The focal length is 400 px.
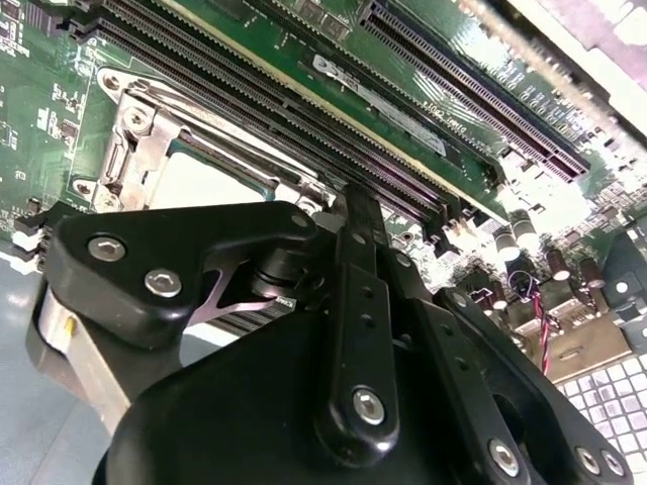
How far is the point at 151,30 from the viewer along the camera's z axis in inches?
4.68

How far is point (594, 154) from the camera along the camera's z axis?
136 millimetres

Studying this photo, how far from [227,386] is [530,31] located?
0.219 ft

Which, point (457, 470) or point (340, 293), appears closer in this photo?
point (457, 470)

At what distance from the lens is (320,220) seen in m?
0.133

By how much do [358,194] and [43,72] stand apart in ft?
0.385

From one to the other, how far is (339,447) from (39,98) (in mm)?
157

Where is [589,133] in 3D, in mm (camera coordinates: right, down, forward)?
(89, -35, 131)

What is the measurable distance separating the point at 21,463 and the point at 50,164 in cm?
12.1

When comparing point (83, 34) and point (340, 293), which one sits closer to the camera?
point (340, 293)

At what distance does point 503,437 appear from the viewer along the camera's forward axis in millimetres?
68

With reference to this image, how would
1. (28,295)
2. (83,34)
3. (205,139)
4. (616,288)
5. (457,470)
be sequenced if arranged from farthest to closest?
(28,295) > (616,288) > (205,139) > (83,34) > (457,470)

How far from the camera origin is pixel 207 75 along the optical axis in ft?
0.421

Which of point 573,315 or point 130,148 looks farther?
point 573,315

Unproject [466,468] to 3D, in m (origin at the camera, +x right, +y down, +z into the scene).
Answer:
(0.023, 0.036, 0.062)

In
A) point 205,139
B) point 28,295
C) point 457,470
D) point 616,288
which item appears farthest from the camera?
point 28,295

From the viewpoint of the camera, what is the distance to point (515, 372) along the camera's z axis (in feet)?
0.310

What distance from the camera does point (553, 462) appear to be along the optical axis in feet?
0.254

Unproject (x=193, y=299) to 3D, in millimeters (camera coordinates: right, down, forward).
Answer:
(-24, 11, 74)

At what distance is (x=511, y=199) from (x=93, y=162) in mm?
158

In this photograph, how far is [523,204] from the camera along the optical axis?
6.08 inches

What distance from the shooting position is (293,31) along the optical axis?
0.112 metres

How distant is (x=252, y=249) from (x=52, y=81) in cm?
10.4
